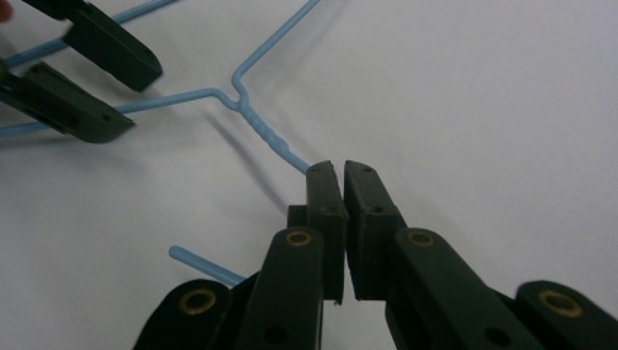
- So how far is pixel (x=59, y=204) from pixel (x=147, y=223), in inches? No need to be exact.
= 2
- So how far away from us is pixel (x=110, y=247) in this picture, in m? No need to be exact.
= 0.14
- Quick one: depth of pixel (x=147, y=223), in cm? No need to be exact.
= 15
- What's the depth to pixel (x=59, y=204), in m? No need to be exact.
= 0.15
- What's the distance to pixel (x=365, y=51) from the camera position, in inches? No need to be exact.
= 8
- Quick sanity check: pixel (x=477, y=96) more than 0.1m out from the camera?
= yes
